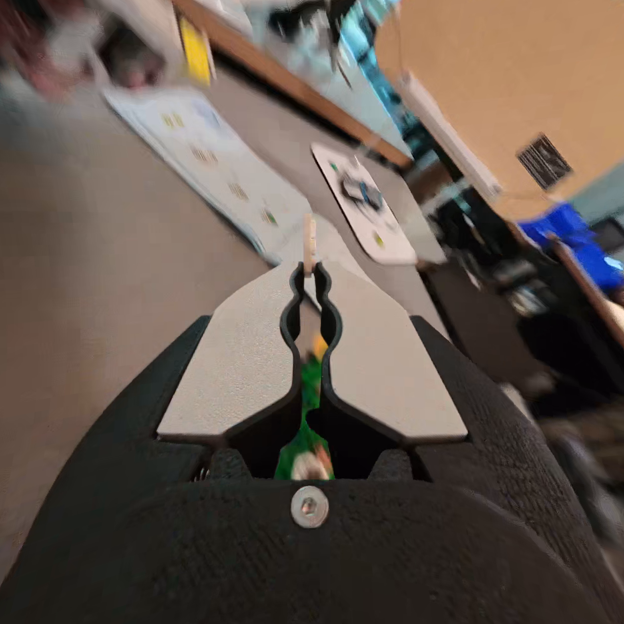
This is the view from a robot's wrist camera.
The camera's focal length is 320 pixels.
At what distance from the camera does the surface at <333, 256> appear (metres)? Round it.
Approx. 0.38 m
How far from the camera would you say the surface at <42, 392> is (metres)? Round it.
Approx. 0.16 m
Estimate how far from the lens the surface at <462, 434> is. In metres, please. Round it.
Approx. 0.07 m
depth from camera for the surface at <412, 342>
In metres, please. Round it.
Approx. 0.09 m
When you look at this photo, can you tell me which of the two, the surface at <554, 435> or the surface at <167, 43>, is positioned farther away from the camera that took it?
The surface at <554, 435>
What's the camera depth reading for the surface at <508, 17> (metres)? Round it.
Approx. 0.35 m
